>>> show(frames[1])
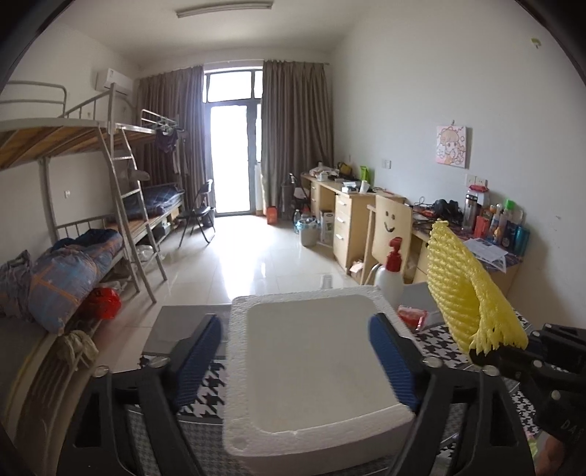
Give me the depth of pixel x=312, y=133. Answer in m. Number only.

3.35

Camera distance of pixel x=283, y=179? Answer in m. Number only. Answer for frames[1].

3.51

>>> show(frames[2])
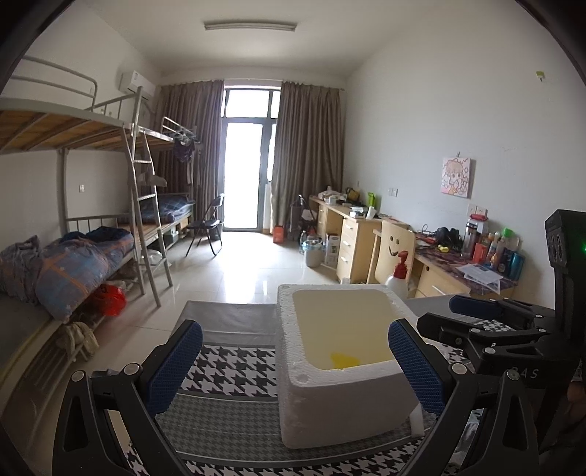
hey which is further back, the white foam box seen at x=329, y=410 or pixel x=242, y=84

pixel x=242, y=84

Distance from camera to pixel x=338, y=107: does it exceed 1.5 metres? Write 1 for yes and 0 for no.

1

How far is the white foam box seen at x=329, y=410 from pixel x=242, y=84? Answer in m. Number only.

4.24

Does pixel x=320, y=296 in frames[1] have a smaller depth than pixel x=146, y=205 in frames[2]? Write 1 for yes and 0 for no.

1

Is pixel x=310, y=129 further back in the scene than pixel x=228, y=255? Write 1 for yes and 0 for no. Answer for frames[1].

1

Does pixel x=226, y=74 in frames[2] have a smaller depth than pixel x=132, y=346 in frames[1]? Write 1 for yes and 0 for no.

0

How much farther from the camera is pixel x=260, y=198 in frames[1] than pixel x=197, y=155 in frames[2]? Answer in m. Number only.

0.69

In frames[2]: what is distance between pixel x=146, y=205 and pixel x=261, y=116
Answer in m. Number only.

2.39

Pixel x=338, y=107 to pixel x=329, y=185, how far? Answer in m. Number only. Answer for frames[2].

1.48

